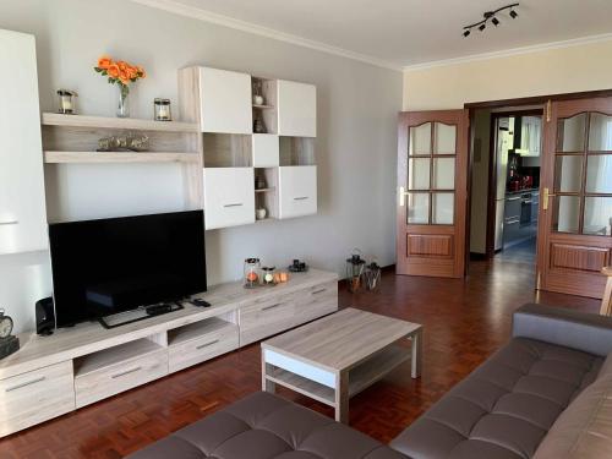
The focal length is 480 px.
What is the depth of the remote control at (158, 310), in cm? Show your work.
Edge pixels: (145, 311), (171, 306)
Actual size across the line of sight ≈ 17.2 cm
Size in pixels = sqrt((171 - 145)^2 + (311 - 306)^2) = 26 px
Depth = focal length * actual size / size in pixels = 480 * 17.2 / 26 = 317.5 cm
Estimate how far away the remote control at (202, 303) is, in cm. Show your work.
Edge pixels: (190, 301), (211, 303)
Actual size across the line of sight ≈ 14.1 cm
Size in pixels = sqrt((211 - 190)^2 + (303 - 301)^2) = 21 px
Depth = focal length * actual size / size in pixels = 480 * 14.1 / 21 = 322.3 cm
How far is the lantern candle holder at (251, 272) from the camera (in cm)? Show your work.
Edge pixels: (252, 257), (252, 286)
Actual size across the line of sight ≈ 23.1 cm
Size in pixels = 286 - 257 = 29 px
Depth = focal length * actual size / size in pixels = 480 * 23.1 / 29 = 382.3 cm
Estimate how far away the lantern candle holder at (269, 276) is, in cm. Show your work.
Edge pixels: (268, 267), (268, 284)
Actual size across the line of sight ≈ 13.8 cm
Size in pixels = 284 - 267 = 17 px
Depth = focal length * actual size / size in pixels = 480 * 13.8 / 17 = 389.6 cm
